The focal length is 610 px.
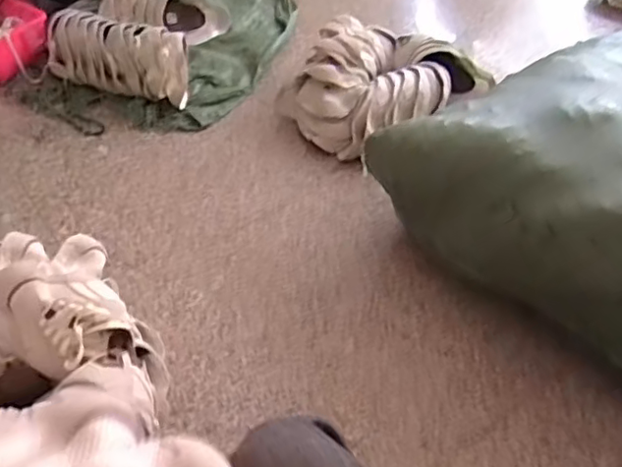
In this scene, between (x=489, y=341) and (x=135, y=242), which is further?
(x=135, y=242)

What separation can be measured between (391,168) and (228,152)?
1.552ft

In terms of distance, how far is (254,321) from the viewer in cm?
112.5

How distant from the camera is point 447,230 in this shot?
43.91 inches

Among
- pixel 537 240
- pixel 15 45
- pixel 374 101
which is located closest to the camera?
pixel 537 240

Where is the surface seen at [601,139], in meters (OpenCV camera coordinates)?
(0.508, -0.165, 1.060)

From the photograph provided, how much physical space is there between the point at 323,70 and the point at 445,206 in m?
0.562

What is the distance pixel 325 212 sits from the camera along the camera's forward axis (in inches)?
52.43

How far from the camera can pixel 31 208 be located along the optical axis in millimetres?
1316

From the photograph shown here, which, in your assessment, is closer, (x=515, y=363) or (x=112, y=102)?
(x=515, y=363)

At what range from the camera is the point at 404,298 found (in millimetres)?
1181

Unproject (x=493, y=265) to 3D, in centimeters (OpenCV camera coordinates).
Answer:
(32.2, 5.7, 107.2)

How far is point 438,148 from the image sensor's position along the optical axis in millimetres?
1072

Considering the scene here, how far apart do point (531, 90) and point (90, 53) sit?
107.9 centimetres

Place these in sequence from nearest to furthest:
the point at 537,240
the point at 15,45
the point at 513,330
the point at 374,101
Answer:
the point at 537,240 → the point at 513,330 → the point at 374,101 → the point at 15,45

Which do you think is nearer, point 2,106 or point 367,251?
point 367,251

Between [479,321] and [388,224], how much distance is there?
29.2cm

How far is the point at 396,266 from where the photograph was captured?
1.239 meters

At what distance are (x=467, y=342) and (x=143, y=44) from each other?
104.8cm

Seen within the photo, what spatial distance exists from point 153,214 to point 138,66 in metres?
0.448

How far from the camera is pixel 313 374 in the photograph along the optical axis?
1048mm

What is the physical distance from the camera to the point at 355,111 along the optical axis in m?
1.448

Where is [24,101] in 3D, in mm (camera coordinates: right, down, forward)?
(-733, -337, 1547)
